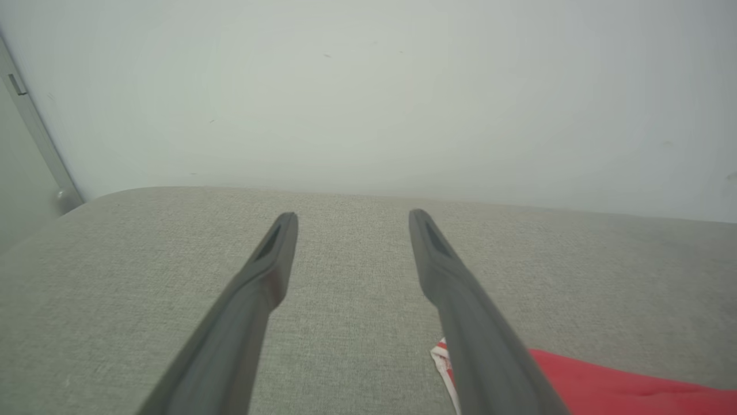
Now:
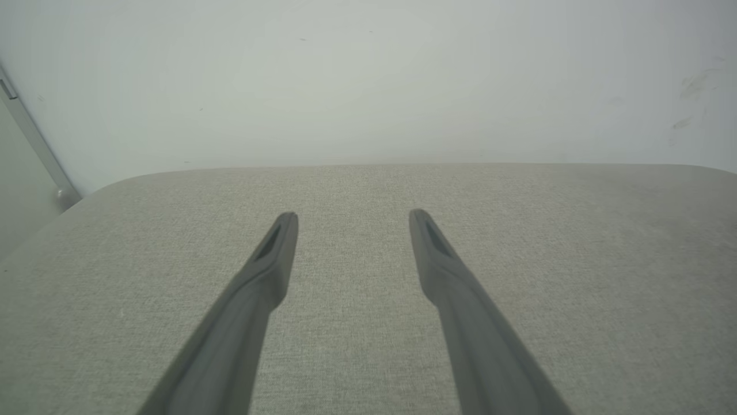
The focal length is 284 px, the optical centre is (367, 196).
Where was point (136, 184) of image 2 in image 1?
[129, 201]
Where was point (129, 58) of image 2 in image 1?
[143, 63]
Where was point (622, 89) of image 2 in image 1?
[673, 134]
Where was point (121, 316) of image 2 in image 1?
[65, 387]
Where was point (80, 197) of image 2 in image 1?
[83, 201]
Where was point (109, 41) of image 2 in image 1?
[123, 44]
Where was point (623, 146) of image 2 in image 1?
[669, 196]
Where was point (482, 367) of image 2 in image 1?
on the gripper
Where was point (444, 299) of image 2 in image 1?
on the gripper
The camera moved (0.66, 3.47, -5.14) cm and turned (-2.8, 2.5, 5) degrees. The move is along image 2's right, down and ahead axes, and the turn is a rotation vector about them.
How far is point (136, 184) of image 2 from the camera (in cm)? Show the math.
In image 1: (129, 201)
Lens distortion: small
Without the rotation = (129, 201) rotated by (2.8, -2.5, -5) degrees = (108, 209)
Disparity in x = 108 − 136 = -28 px
Pixels from centre = 108 − 367 = -259 px
Depth = (focal length × move right − pixels from centre × move ahead) ÷ disparity = (284 × 0.66 − (-259) × (-5.14)) ÷ (-28) = (187.44 − 1331.26) ÷ (-28) = -1143.82 ÷ (-28) = 40.9 cm
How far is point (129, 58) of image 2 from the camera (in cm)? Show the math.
In image 1: (143, 63)
Lens distortion: too large to triangulate
Depth ≈ 49.3 cm
